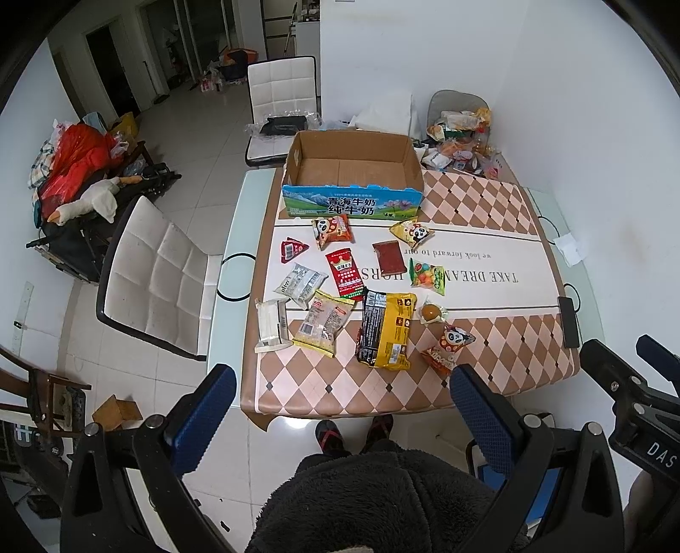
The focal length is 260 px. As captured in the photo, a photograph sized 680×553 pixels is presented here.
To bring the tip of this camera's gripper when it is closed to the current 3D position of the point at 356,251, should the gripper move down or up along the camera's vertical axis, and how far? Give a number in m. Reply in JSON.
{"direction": "up", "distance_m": 0.125}

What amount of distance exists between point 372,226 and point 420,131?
39.29 inches

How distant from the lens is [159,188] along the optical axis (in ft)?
5.148

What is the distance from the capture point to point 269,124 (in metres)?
1.278

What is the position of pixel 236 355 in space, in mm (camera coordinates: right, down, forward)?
(-226, 142, 516)

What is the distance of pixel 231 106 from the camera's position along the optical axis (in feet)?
7.382

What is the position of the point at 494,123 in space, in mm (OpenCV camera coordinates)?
(873, -947, 1084)

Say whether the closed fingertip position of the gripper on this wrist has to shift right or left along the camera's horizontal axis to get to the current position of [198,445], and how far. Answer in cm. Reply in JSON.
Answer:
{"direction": "left", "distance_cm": 5.1}

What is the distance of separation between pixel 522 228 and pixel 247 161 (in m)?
1.301

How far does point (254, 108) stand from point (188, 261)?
1099 millimetres

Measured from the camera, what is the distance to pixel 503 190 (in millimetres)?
749

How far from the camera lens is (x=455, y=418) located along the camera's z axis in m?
1.090

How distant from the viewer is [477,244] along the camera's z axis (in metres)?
0.646

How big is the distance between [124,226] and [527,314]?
1110mm

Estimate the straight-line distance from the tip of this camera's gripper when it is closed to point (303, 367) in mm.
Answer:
408

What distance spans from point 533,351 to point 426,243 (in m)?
0.407

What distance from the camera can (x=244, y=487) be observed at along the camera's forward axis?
3.088ft

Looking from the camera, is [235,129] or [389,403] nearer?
[389,403]

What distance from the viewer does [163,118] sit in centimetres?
230.8

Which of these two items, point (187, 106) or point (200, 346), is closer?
point (200, 346)

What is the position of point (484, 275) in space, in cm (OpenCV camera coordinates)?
(37.0, -3.5, 60.6)

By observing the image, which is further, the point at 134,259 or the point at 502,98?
the point at 502,98

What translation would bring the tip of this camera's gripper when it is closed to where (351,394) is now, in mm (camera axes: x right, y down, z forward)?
(19, 174, 359)

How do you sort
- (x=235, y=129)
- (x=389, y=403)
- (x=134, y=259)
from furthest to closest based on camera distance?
(x=235, y=129), (x=134, y=259), (x=389, y=403)

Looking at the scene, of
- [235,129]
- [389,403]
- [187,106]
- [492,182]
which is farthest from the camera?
[187,106]

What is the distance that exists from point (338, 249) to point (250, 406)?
408mm

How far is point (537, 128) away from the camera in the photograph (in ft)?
2.474
